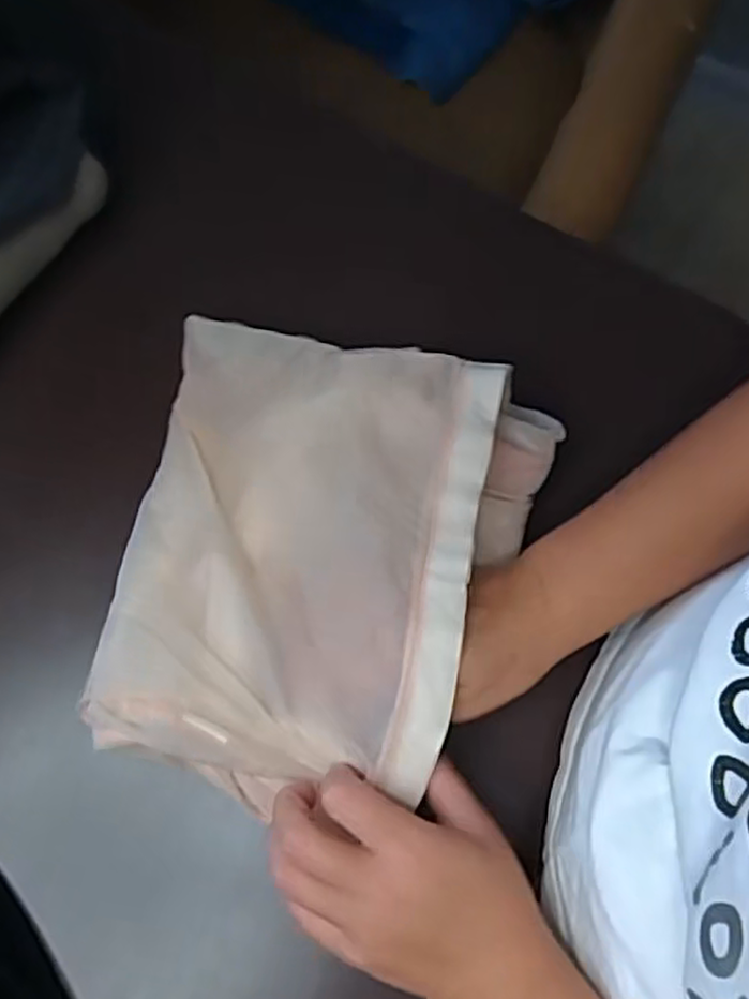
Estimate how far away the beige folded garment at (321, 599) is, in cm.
37.6
